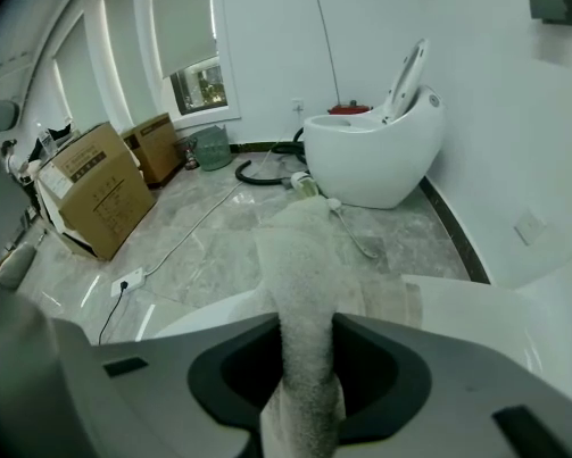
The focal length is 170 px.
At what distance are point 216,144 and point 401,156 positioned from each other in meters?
1.390

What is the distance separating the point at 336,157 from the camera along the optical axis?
2.308 feet

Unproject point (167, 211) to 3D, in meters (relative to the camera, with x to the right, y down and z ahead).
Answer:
(-0.831, -0.112, 1.090)

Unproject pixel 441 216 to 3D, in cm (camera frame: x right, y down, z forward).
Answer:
(87.0, -6.6, 72.2)

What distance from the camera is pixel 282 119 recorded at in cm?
136.6

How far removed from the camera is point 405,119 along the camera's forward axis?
0.474 meters

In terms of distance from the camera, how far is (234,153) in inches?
65.48

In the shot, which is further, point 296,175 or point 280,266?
point 296,175

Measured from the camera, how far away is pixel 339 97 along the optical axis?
1.111 meters

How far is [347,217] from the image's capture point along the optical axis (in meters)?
0.842

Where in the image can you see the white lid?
(481, 306)

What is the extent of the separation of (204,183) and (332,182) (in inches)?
40.00

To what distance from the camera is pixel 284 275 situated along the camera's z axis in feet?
0.325

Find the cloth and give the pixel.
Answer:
(301,317)

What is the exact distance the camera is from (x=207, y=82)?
1447mm

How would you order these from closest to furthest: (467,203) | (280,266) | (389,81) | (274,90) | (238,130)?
(280,266) < (467,203) < (389,81) < (274,90) < (238,130)

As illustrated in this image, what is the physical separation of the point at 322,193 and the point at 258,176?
0.543 metres

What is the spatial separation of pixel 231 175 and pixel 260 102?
705mm
